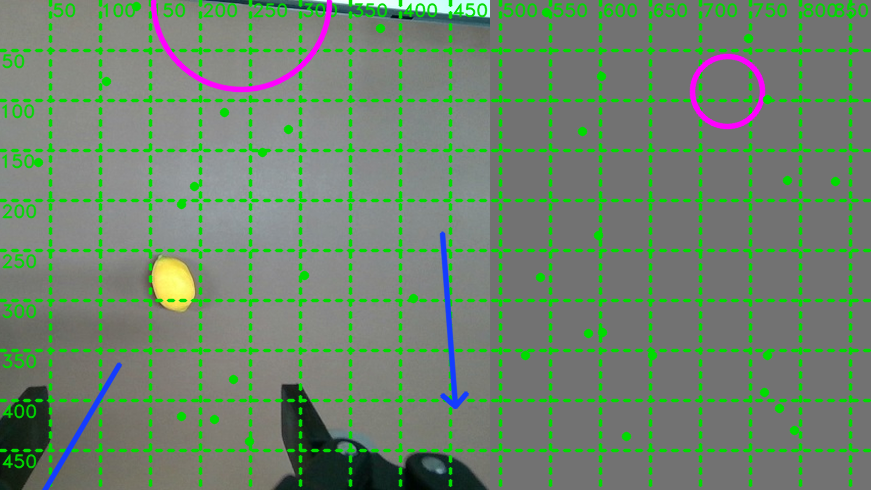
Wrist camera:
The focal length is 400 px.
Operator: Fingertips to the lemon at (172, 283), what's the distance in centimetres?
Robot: 41.3 cm.
